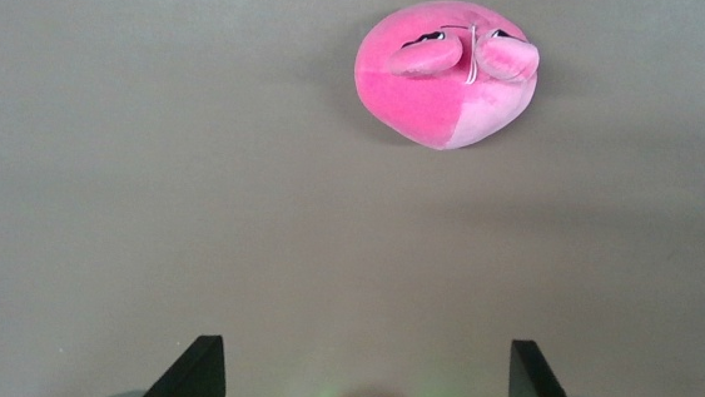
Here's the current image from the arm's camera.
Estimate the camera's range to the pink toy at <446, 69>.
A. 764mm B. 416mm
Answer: B. 416mm
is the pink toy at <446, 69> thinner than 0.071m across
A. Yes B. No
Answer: B. No
